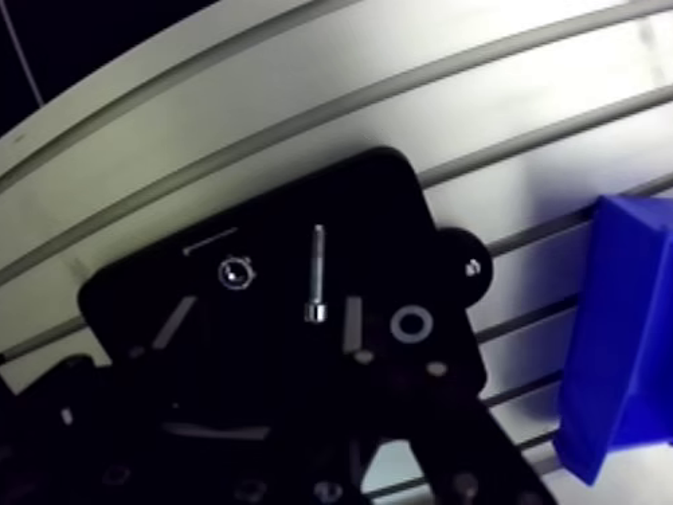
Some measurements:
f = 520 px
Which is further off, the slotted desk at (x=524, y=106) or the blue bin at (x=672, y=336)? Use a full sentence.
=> When the slotted desk at (x=524, y=106) and the blue bin at (x=672, y=336) are compared by camera distance, the farther is the blue bin.
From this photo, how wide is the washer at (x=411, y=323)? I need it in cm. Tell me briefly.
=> For the washer at (x=411, y=323), the width is 2.3 centimeters.
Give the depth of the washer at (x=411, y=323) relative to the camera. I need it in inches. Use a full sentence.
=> The distance between the lens and the washer at (x=411, y=323) is 10.9 inches.
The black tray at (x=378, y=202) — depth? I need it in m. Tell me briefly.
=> The black tray at (x=378, y=202) sits 0.248 meters from the camera.
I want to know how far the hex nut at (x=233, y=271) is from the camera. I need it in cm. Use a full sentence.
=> Relative to the camera, the hex nut at (x=233, y=271) sits at a depth of 26.1 centimeters.
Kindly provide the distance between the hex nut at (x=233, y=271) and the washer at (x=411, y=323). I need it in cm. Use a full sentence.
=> The hex nut at (x=233, y=271) and the washer at (x=411, y=323) are 9.9 centimeters apart.
